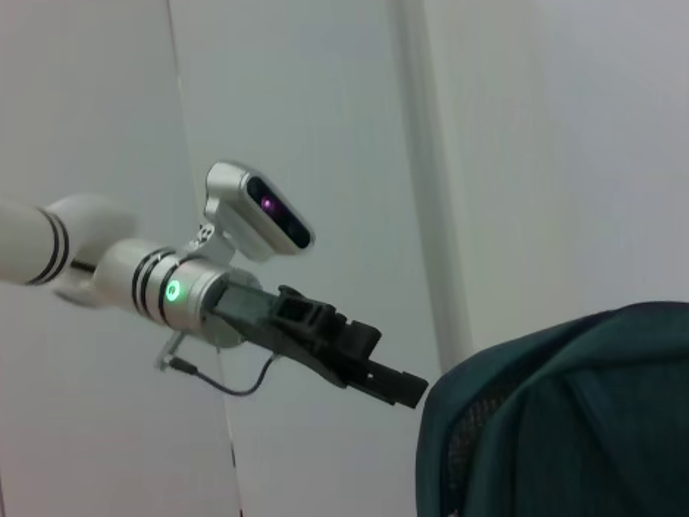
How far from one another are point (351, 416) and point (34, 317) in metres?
0.56

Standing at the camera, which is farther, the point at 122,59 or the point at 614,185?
the point at 122,59

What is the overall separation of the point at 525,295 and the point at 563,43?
1.153ft

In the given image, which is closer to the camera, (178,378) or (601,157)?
(601,157)

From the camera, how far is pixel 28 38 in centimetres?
148.8

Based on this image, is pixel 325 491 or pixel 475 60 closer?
pixel 475 60

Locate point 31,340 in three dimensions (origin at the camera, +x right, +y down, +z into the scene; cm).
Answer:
(-52.0, 13.6, 148.5)

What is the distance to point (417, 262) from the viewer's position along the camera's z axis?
4.870ft

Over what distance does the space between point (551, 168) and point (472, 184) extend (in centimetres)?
25.3

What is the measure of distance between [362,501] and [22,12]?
1.00 m

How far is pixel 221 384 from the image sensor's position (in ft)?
5.07

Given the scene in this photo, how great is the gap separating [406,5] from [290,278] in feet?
1.62

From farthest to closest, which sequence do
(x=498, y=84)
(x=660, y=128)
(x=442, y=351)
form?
(x=442, y=351) > (x=498, y=84) > (x=660, y=128)

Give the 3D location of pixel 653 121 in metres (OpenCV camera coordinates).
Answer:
(0.306, -0.136, 0.891)

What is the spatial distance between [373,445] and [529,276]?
48.4 centimetres

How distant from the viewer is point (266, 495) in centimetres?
155.5

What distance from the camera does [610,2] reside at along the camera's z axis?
933 mm

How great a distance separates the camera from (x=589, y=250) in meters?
1.03

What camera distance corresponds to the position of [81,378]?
4.925ft

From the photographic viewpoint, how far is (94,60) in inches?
59.22

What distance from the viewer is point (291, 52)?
149.7 centimetres

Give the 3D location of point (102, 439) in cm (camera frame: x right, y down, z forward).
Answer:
(-41.0, 30.7, 150.8)

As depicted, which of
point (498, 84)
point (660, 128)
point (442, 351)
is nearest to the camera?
point (660, 128)
